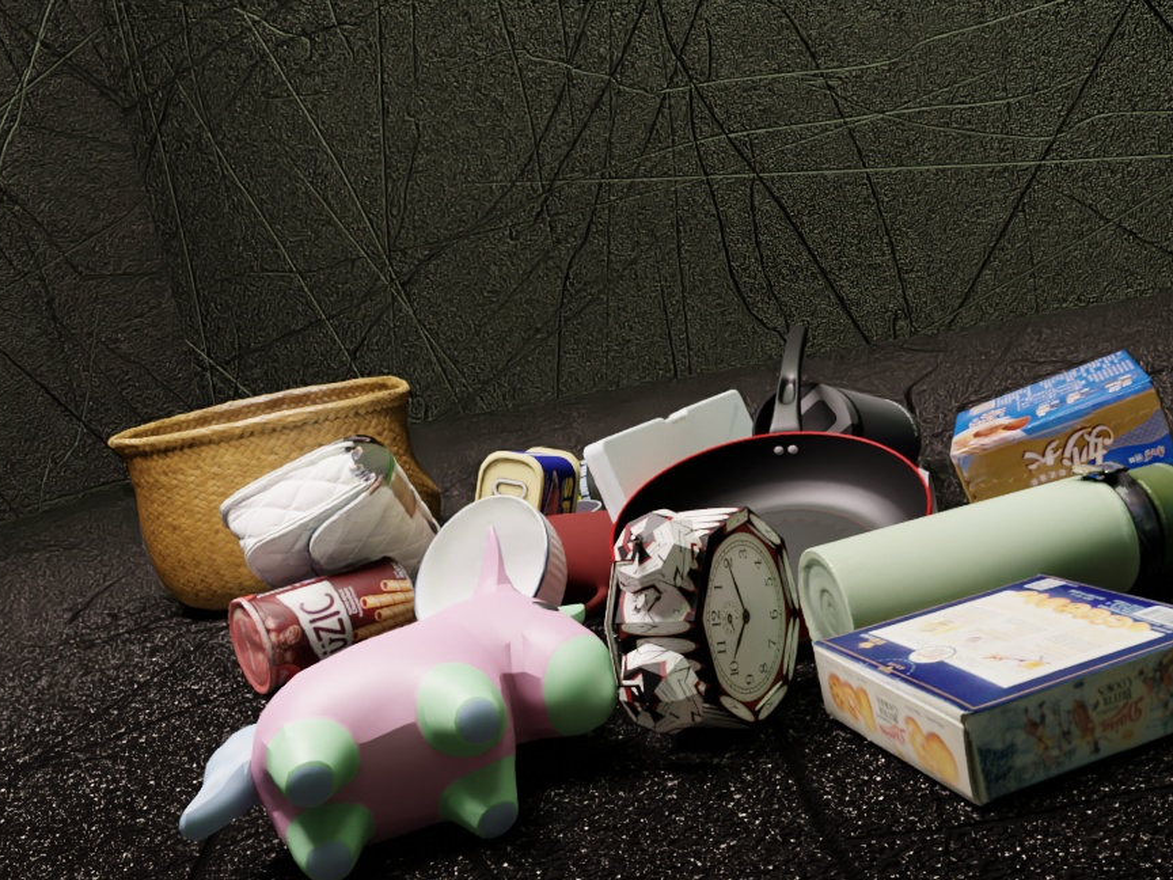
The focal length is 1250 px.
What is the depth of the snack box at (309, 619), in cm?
93.0
